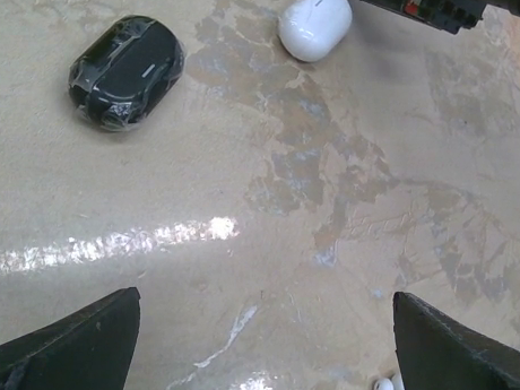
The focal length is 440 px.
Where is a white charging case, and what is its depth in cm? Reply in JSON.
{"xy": [312, 26], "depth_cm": 28.2}
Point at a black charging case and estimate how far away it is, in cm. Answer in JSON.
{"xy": [121, 77], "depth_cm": 20.4}
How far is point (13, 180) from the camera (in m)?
0.193
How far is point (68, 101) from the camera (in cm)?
21.3
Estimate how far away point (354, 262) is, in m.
0.290
